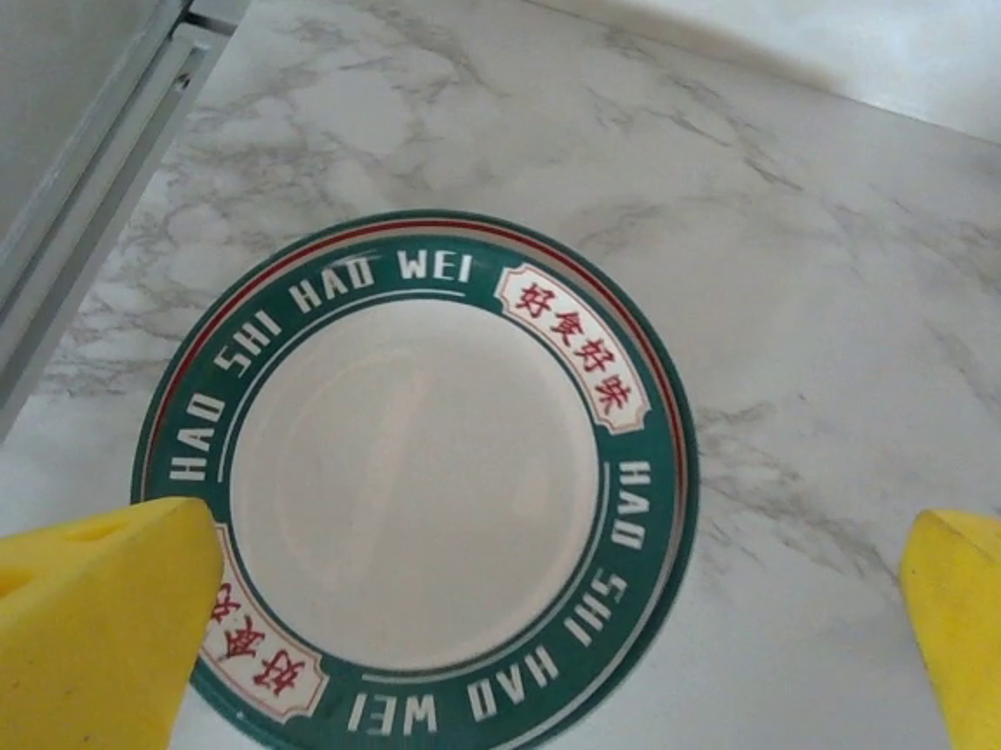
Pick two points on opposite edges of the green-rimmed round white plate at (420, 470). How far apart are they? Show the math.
Real span ~ 19.6 cm
Edges: (133, 481), (697, 481)
Span in the image = 697 - 133 = 564 px
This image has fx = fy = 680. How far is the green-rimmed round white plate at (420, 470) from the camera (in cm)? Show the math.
Distance = focal length * real span / span in the image = 680 * 19.6 / 564 = 23.6 cm
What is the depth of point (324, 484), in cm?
24.3
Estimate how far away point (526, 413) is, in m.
0.256
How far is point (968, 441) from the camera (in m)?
0.295
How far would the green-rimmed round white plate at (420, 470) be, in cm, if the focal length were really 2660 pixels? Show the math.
Distance = focal length * real span / span in the image = 2660 * 19.6 / 564 = 92.4 cm
